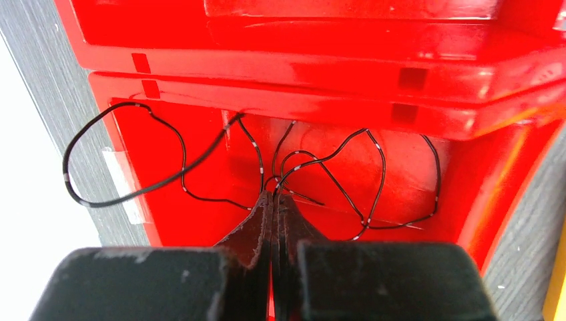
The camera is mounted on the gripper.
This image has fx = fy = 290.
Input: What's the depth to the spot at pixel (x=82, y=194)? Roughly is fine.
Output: 13 in
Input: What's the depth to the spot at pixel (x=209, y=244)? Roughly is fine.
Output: 7 in
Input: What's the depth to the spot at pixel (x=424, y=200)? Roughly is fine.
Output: 7 in
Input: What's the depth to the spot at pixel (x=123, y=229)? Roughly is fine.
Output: 14 in
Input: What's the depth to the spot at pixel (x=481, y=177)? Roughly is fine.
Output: 4 in
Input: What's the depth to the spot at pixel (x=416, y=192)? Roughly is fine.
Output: 7 in
